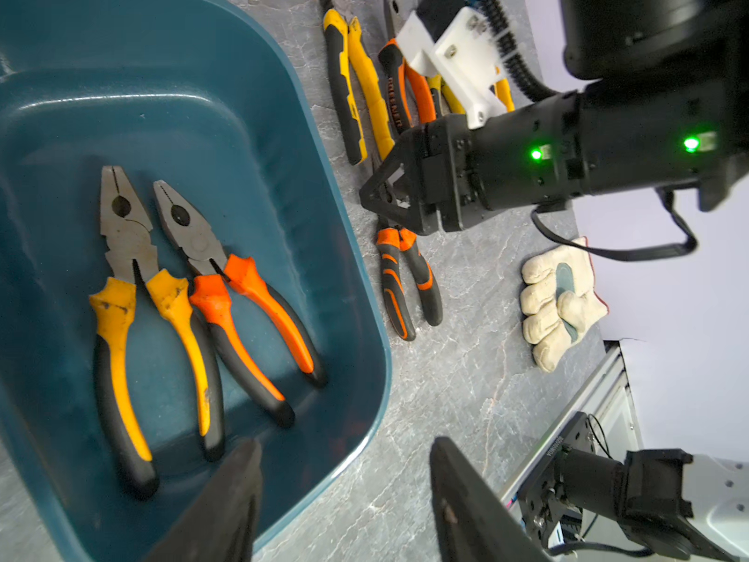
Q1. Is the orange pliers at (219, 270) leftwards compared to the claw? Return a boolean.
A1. True

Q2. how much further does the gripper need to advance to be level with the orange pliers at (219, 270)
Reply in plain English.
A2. In the gripper's forward direction, the gap from the tips to the orange pliers at (219, 270) measures 11.5 cm.

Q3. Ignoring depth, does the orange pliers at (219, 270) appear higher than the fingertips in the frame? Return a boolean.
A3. True.

